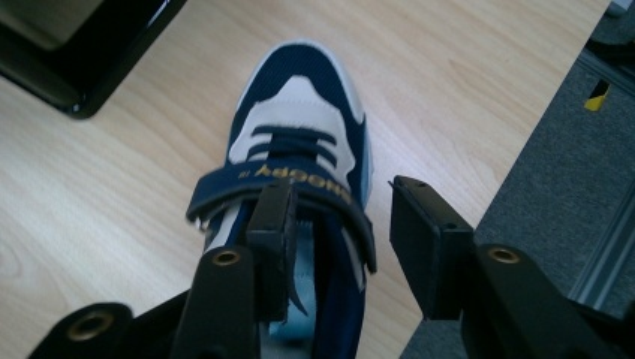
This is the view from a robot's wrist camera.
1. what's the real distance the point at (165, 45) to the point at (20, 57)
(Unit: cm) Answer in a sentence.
It's about 8.6 cm.
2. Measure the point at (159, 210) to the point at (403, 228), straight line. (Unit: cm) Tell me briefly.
Approximately 17.2 cm.
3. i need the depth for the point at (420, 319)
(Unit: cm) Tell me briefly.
Estimated at 20.7 cm.
